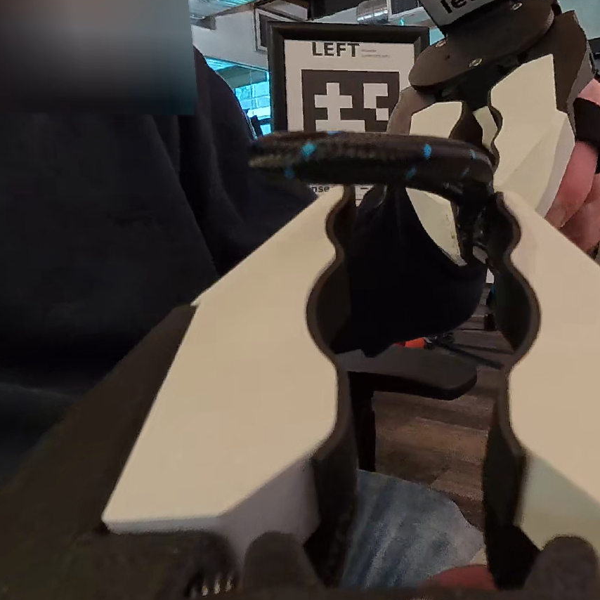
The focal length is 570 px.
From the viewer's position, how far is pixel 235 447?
0.248ft

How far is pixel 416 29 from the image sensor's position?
823mm

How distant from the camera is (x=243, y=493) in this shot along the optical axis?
0.070 metres

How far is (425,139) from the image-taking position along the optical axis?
102 mm

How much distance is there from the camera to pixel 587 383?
7.4 centimetres

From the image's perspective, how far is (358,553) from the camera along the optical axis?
0.428 meters

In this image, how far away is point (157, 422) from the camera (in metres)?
0.080
